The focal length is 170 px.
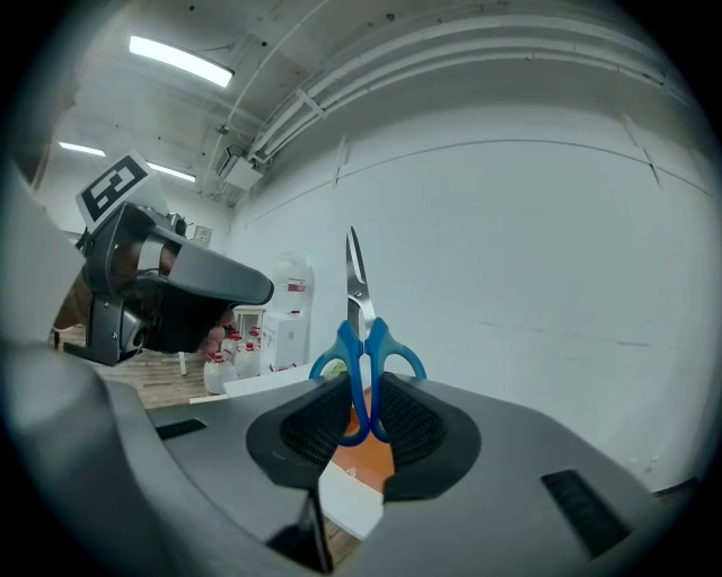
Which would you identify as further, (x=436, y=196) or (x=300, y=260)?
(x=300, y=260)

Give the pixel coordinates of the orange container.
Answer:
(369, 447)

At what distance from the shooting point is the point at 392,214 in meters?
1.083

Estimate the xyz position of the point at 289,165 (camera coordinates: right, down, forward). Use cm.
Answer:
(-115.4, -193.9, 220.1)

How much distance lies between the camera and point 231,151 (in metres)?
1.875

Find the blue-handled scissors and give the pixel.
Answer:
(359, 337)

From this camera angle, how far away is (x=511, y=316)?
0.640 m

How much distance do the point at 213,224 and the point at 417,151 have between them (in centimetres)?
545.6

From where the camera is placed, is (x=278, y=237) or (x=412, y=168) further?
(x=278, y=237)

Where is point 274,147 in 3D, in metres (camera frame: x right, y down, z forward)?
(-1.146, -1.841, 1.684)

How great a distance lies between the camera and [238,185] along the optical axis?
2637 millimetres

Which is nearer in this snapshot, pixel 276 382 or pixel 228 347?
pixel 276 382

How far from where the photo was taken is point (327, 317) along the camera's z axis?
4.385 feet

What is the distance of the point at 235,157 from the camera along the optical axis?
1.965 m

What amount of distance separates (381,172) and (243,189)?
13.484 feet

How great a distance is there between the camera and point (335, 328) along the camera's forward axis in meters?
1.276

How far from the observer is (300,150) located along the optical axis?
2.079m

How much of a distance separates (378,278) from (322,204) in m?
1.015

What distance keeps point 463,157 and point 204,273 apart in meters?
1.316
